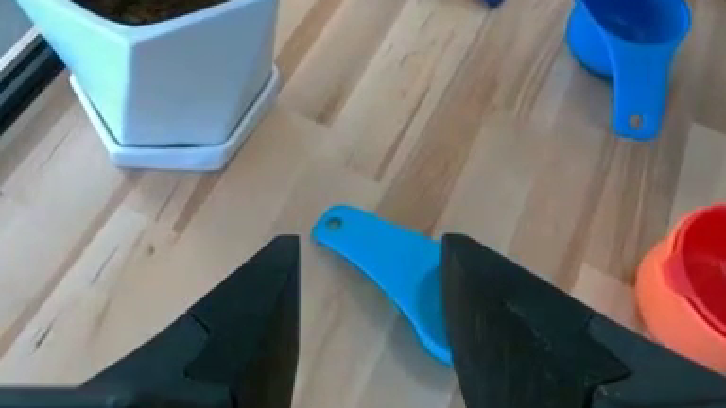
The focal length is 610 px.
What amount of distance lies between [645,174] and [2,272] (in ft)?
1.34

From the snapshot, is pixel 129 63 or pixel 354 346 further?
pixel 354 346

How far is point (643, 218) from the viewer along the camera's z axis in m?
0.41

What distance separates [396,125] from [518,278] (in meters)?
0.34

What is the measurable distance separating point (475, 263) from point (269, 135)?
32.2 cm

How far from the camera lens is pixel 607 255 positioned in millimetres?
391

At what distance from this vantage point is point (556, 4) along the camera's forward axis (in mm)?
489

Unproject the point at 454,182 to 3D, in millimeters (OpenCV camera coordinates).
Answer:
(59, -15, 403)

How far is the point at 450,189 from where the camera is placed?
1.310 feet

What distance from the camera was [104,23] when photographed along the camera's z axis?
0.25 metres

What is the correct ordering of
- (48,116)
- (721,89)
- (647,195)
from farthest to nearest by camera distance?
(721,89), (647,195), (48,116)

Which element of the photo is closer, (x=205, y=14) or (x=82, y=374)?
(x=205, y=14)

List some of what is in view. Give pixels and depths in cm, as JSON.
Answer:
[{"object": "light blue cup", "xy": [394, 269], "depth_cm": 34.3}]

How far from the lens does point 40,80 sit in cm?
39.3

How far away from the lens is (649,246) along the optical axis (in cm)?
39.7

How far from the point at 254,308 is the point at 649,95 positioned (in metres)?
0.39

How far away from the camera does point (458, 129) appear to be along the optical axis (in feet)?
1.39

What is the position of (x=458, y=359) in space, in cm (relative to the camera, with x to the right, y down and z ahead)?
(1.5, 2.4, 9.9)
